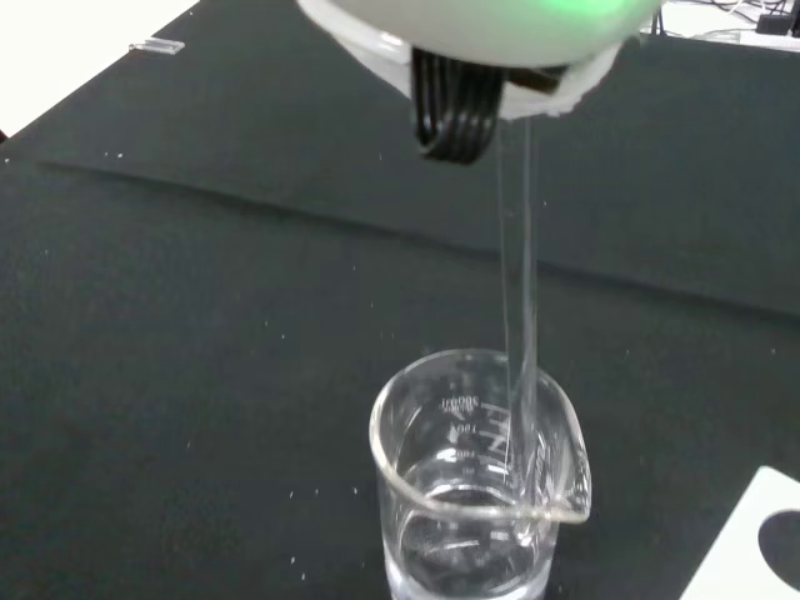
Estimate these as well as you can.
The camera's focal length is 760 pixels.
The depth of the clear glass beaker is 31.0 cm.
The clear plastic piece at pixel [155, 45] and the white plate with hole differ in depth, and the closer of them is the white plate with hole.
